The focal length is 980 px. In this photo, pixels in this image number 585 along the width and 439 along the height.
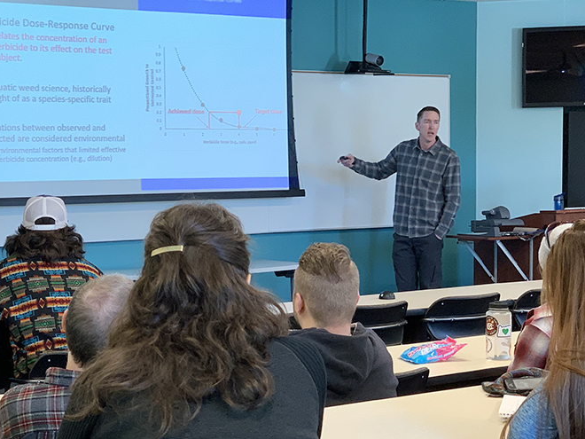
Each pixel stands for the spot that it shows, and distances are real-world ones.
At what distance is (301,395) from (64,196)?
517cm

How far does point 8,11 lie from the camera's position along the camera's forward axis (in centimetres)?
625

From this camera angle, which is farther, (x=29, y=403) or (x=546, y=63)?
(x=546, y=63)

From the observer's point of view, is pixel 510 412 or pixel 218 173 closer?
pixel 510 412

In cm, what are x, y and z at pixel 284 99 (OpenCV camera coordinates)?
(-7, -91, 750)

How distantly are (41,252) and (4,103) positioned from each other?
9.38 ft

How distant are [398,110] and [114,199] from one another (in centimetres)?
270

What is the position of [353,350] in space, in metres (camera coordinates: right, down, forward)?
(0.17, 0.36, 2.72)

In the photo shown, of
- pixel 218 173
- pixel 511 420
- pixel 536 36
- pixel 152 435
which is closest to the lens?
pixel 152 435

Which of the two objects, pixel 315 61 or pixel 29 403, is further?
pixel 315 61

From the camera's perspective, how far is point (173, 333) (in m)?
1.55

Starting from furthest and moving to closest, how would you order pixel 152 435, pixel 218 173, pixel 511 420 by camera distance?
pixel 218 173 > pixel 511 420 > pixel 152 435

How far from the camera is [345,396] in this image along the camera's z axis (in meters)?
2.77

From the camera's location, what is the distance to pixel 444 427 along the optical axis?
2.33 meters

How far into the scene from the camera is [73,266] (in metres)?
3.71

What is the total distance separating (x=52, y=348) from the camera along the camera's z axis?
3.56 metres

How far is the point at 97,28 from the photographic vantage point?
662 cm

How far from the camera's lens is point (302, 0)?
7719 mm

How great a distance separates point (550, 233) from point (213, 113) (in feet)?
14.0

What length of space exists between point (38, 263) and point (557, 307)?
2137 millimetres

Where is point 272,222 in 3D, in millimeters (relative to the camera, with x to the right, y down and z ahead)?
(-155, 21, 7608)

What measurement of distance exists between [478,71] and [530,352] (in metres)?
6.29

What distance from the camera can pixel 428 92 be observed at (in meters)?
8.43
